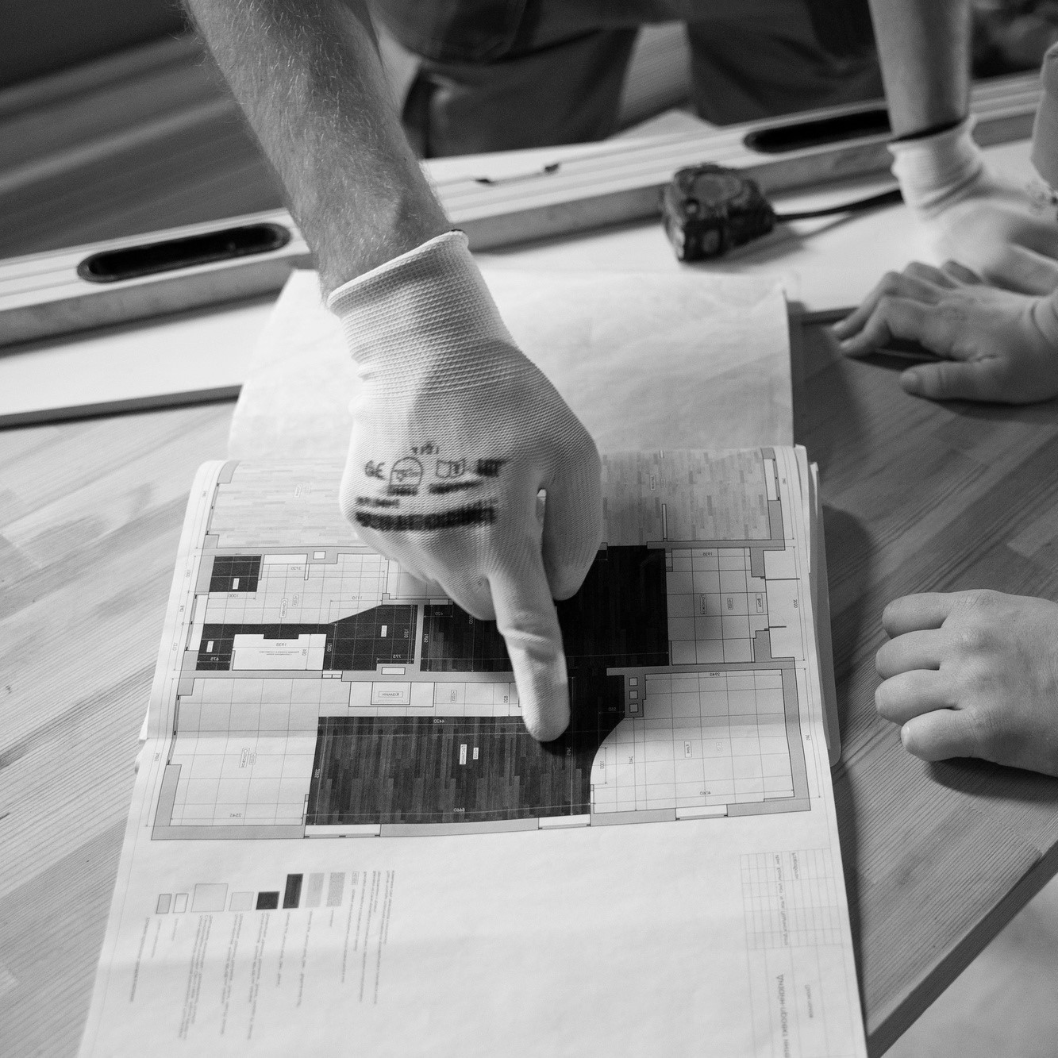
1. What's the camera's distance to the white work glove at x=467, y=460 in inches? Leave out the unit.
28.1
2. I'm about to grab the glove cuff at x=420, y=310. How wide is it in inches? Leave out the unit.
2.8
3. Measure the white work glove at x=467, y=460 for me, longest side. (Unit: inches) Leave out the unit.
9.1
4. The white work glove at x=467, y=460 width in inches? Leave out the unit.
4.6
